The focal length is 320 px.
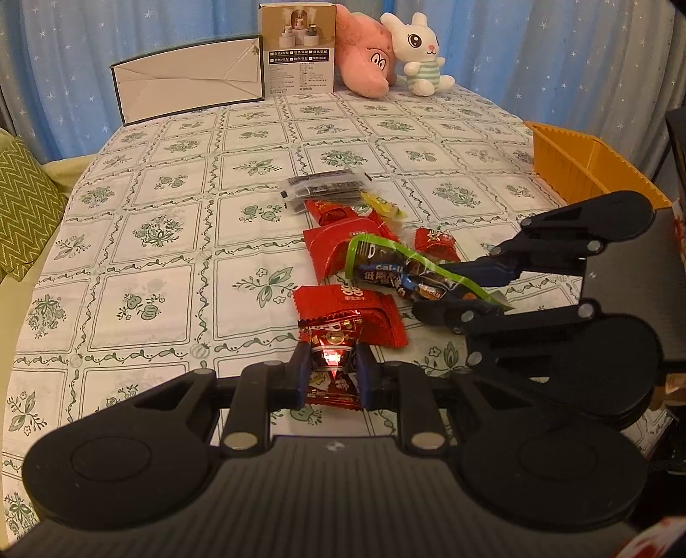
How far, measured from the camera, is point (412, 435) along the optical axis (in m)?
0.062

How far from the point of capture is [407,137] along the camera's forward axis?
40.7 cm

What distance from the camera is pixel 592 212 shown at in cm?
13.4

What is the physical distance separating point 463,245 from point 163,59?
0.541 metres

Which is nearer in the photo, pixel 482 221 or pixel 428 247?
pixel 428 247

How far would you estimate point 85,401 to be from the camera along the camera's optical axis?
0.151 metres

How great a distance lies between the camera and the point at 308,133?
397 millimetres

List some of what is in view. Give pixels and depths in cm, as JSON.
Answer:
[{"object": "orange bin", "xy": [592, 163], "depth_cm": 39.8}, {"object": "yellow candy", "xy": [382, 204], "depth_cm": 26.5}, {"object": "pink plush", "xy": [365, 60], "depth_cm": 50.8}, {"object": "white open box", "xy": [189, 82], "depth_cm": 44.3}, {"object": "product carton", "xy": [300, 47], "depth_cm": 47.1}, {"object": "floral tablecloth", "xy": [172, 241], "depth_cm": 25.5}]

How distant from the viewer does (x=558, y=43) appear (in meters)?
0.592

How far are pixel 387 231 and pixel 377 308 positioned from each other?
71 mm

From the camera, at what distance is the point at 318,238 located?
0.770ft

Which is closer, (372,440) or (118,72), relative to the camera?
(372,440)

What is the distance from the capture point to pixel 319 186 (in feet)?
0.919

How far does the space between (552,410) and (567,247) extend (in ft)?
0.356

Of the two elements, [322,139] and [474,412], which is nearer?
[474,412]

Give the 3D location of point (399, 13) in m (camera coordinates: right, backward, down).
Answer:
(0.161, -0.592, -0.639)

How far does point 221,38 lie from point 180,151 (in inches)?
10.03

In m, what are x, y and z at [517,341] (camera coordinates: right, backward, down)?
(0.083, -0.127, 0.032)
